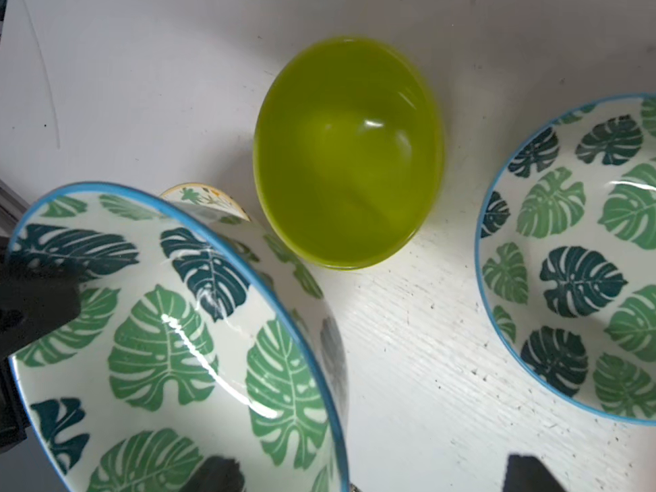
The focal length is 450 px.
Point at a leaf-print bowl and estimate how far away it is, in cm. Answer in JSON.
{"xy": [653, 236], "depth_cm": 19.8}
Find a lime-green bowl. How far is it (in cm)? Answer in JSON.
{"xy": [348, 163], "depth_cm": 26.9}
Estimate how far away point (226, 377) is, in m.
0.17
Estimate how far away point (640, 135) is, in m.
0.18
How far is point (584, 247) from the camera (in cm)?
21.0
